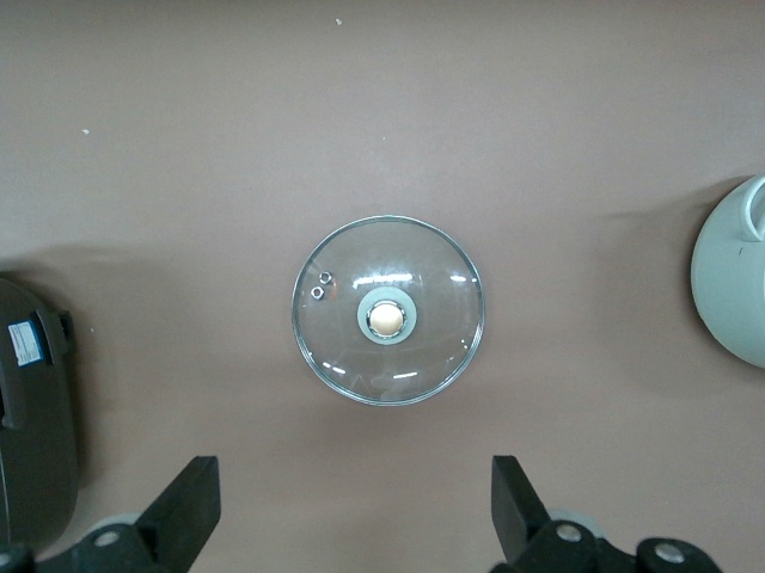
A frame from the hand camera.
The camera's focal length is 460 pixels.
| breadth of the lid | 9.3 in |
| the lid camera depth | 22.2 in |
